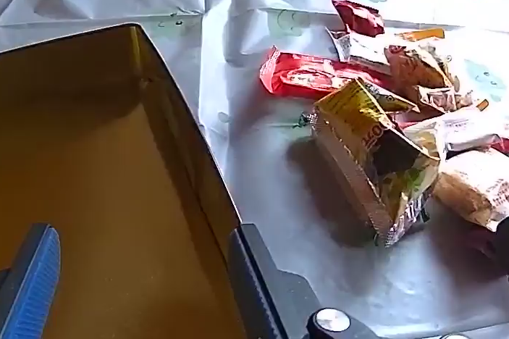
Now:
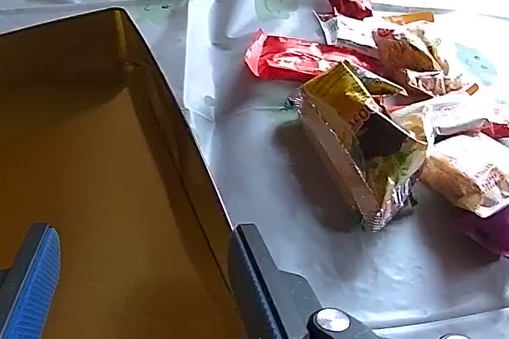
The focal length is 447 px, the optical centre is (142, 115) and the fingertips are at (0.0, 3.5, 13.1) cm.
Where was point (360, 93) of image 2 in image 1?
[373, 109]
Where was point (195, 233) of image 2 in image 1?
[210, 251]
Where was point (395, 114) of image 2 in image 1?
[408, 130]
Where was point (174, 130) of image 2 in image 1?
[190, 147]
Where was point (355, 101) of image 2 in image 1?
[369, 117]
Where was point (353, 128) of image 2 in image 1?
[367, 144]
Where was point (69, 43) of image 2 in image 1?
[83, 58]
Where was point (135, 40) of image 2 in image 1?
[150, 55]
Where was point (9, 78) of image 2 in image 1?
[24, 92]
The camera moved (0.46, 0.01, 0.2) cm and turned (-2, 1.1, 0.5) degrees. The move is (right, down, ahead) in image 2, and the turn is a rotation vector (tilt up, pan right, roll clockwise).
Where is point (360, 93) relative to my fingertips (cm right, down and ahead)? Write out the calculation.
Same point in image 1: (373, 109)
Lens distortion: too large to triangulate
Depth ≈ 24.0 cm
Right of the camera ≈ 12.8 cm
Down from the camera ≈ -1.3 cm
Offset = (right, down, depth) - fingertips = (12.8, -1.3, 24.0) - (0.0, 3.5, 13.1) = (12.8, -4.8, 10.9) cm
Would closing now pinch that exact spot? no
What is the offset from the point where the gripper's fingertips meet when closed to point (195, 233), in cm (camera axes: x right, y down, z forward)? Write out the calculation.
Same point in image 1: (210, 251)
Lens distortion: small
With the camera's turn undone = (210, 251) rotated by (2, -1.1, -0.5) degrees = (202, 233)
Disparity in x = 202 - 195 = 7 px, too small to triangulate
Depth ≈ 24.6 cm
Right of the camera ≈ 3.0 cm
Down from the camera ≈ 6.7 cm
Offset = (right, down, depth) - fingertips = (3.0, 6.7, 24.6) - (0.0, 3.5, 13.1) = (3.0, 3.2, 11.5) cm
Would closing now pinch that exact spot? no
